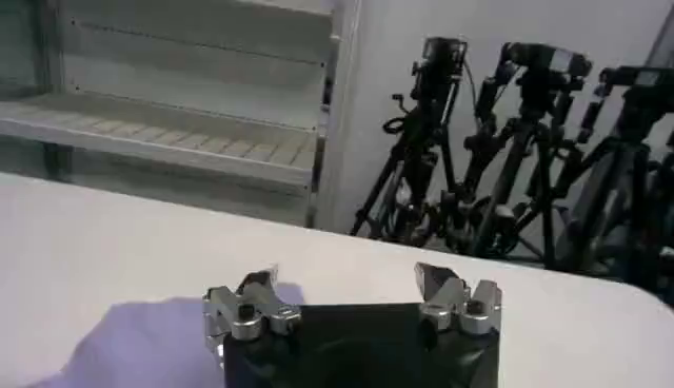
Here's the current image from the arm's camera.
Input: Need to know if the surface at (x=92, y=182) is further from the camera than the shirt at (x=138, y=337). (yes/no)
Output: Yes
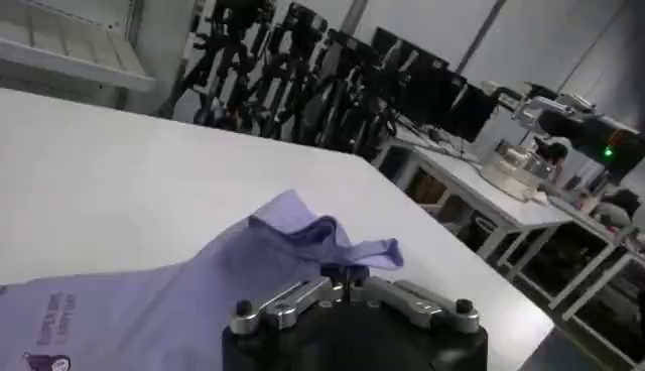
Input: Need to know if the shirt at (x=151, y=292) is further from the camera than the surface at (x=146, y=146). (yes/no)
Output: No
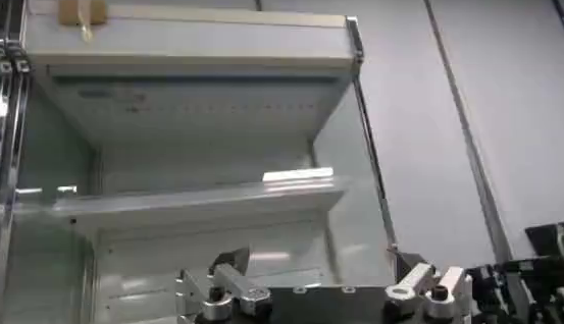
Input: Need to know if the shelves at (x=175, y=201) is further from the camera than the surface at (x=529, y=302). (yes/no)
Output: No
